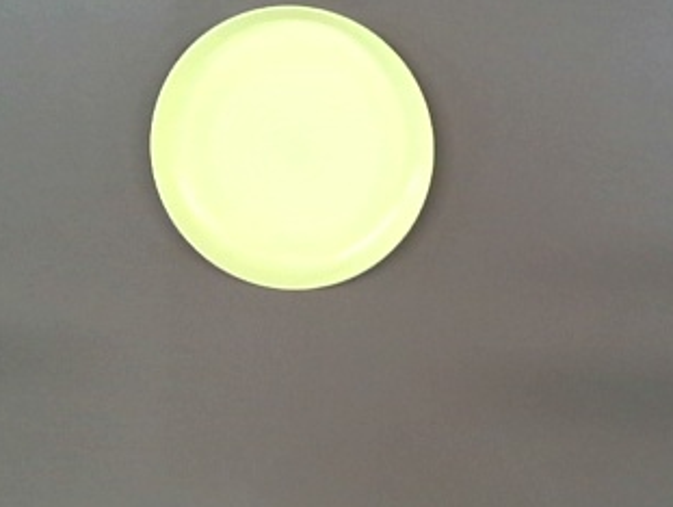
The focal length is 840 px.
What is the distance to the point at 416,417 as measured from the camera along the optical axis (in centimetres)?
60.7

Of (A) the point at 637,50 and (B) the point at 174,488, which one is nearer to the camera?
(A) the point at 637,50

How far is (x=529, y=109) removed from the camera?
1.819 feet

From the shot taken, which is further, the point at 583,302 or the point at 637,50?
the point at 583,302

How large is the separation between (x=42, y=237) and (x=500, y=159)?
31.9 cm

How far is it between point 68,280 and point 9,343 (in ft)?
0.21

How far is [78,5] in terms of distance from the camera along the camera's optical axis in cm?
55.1

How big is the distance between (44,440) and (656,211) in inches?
18.47

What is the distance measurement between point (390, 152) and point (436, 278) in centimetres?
9.4

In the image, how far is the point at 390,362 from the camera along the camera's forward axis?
0.60m

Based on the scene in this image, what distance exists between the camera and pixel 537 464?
612 millimetres

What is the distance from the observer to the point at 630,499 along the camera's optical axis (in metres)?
0.62

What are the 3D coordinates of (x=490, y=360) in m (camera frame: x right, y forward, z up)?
(0.110, 0.595, -0.077)

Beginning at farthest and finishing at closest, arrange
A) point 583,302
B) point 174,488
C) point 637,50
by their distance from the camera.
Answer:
point 174,488 > point 583,302 > point 637,50

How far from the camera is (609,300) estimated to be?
58.2cm

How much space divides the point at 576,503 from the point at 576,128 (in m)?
0.28

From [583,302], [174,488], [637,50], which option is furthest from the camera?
[174,488]

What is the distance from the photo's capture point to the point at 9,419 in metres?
0.62

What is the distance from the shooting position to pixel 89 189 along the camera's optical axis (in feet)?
1.90

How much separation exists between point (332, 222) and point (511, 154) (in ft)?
0.42

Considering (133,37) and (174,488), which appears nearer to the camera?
(133,37)

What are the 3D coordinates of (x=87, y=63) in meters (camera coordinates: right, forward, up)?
(-0.163, 0.559, 0.124)

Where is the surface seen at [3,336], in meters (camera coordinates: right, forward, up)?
(-0.237, 0.604, -0.060)
